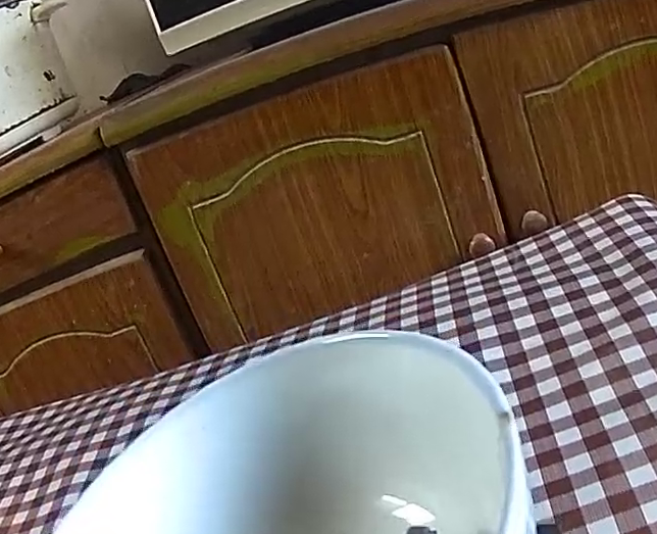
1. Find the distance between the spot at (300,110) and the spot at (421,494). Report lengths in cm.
65.9
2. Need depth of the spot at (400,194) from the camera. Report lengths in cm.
79.4
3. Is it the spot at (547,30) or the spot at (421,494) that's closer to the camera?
spot at (421,494)
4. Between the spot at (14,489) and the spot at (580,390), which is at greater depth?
spot at (14,489)
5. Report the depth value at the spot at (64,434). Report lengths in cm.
72.0
